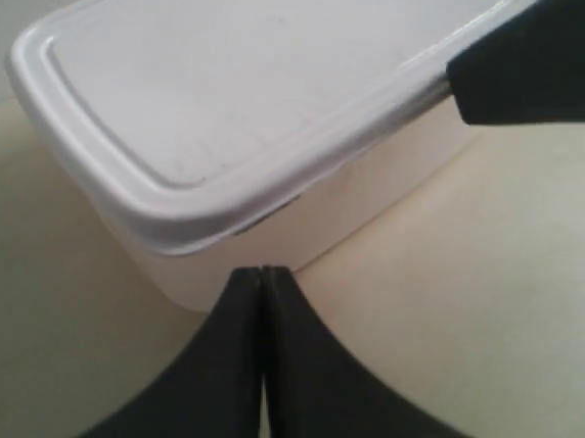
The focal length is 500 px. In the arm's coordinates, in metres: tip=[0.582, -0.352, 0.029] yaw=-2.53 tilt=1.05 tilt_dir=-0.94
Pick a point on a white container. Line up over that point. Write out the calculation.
White container: pixel (268, 81)
Where the gripper would land: (264, 381)
Gap right in the picture ≈ 0.002 m
Gap up in the picture ≈ 0.072 m
Picture right, in the arm's axes = (cos(yaw), sin(yaw)) = (cos(-2.53), sin(-2.53)) = (-0.819, -0.574)
Picture up, in the arm's axes = (-sin(yaw), cos(yaw)) = (0.574, -0.819)
Move = gap right × picture right + gap up × picture up = 0.002 × (-0.819, -0.574) + 0.072 × (0.574, -0.819) = (0.040, -0.060) m
New position = tip + move = (0.582, -0.352) + (0.040, -0.060) = (0.622, -0.412) m
Distance to move = √(0.040² + (-0.060)²) = 0.072 m
Lined up to begin with (within 0.02 m)? 0.072 ≥ 0.02, so no
